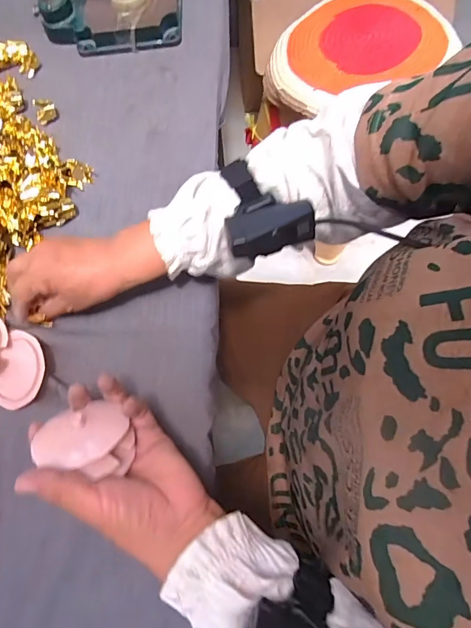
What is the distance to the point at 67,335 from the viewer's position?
1.299 feet

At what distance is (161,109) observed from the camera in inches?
19.66

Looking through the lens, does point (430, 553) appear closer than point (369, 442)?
Yes

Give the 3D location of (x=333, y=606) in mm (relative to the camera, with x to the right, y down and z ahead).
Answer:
(58, 187, 279)

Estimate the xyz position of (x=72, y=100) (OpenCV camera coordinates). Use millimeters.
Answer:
(-227, -294, 503)

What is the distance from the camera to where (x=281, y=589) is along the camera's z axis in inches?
10.35

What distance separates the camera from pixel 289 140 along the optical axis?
1.142 feet

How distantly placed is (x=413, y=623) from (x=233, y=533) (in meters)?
0.11

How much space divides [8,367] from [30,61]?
1.464ft

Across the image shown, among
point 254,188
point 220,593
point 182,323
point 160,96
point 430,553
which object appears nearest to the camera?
point 430,553

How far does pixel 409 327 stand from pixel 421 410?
0.05 meters

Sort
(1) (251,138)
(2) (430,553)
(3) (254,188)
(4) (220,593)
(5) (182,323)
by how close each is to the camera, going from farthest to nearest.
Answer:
(1) (251,138), (5) (182,323), (3) (254,188), (4) (220,593), (2) (430,553)

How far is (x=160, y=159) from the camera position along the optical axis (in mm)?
482

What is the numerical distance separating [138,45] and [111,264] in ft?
1.24

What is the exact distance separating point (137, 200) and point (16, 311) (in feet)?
0.64

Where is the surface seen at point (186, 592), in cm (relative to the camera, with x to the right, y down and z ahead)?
(-3.5, 17.7, 26.1)

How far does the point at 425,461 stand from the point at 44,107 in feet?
1.83

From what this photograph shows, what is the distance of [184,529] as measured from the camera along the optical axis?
27.9 cm

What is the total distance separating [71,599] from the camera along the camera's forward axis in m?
0.34

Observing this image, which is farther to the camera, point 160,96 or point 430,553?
point 160,96

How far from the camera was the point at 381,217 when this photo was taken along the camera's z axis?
1.135 feet

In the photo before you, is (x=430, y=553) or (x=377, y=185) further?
(x=377, y=185)

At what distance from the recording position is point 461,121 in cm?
25.1
